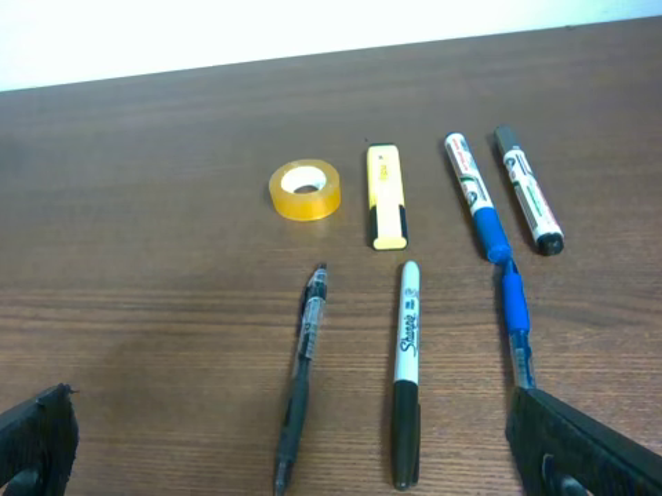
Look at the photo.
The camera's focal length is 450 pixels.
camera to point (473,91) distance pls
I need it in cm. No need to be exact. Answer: 46
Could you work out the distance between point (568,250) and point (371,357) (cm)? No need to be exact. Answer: 15
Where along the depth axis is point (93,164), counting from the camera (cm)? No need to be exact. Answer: 43
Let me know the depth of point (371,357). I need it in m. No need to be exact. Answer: 0.25
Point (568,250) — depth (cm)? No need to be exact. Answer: 30
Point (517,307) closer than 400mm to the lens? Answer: yes
